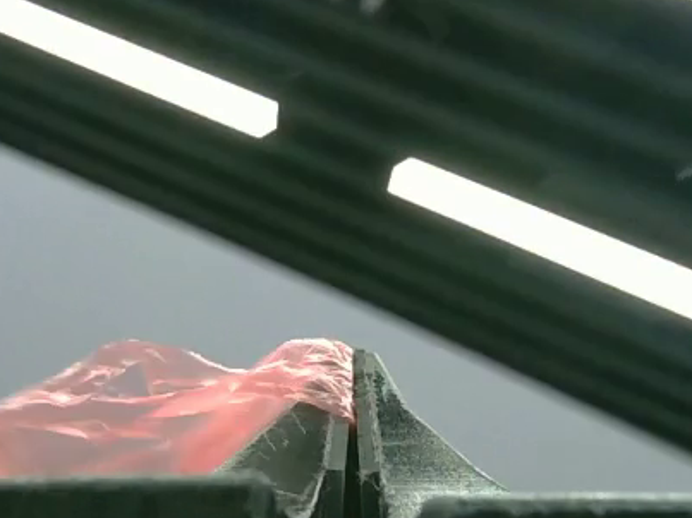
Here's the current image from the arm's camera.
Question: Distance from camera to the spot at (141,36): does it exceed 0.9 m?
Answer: Yes.

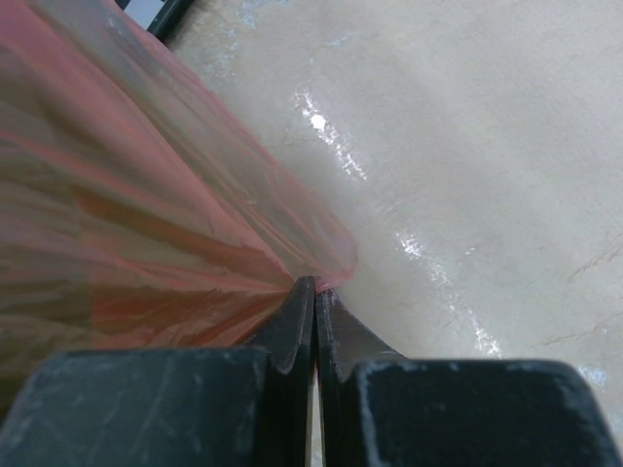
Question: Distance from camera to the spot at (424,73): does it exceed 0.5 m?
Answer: No.

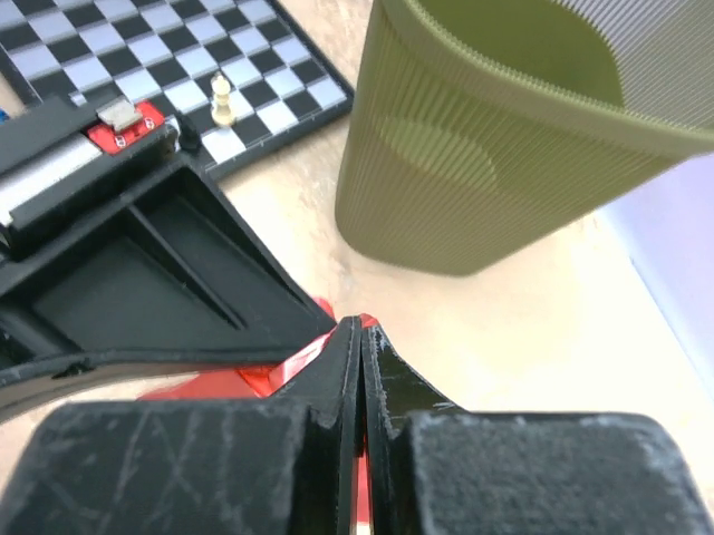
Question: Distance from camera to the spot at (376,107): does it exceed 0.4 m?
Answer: No.

